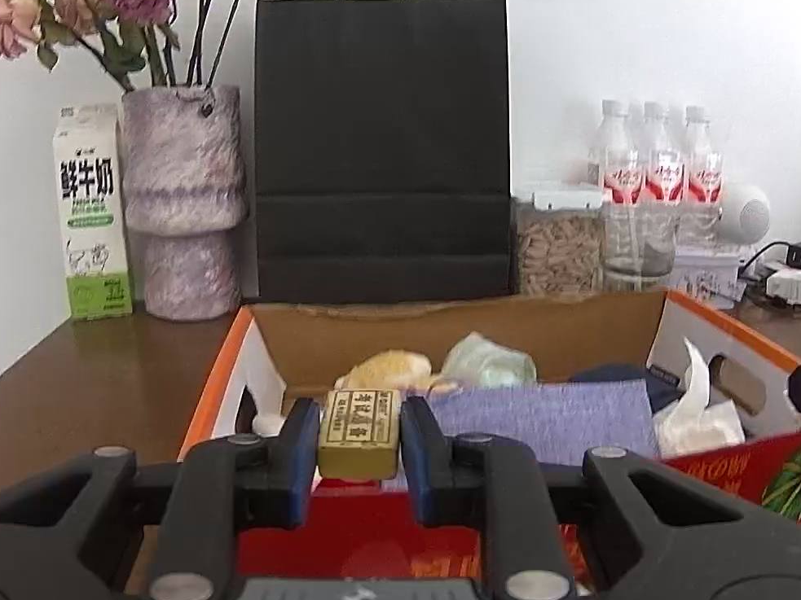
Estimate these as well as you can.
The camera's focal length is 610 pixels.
Operator: Which direction of camera yaw, left or right, would take the flower vase farther from the middle of the image?
Robot: Right.
Operator: Counting sideways only, which of the flower vase or the small gold block seen at column 358, row 423 sits farther from the right side of the frame?
Robot: The flower vase.
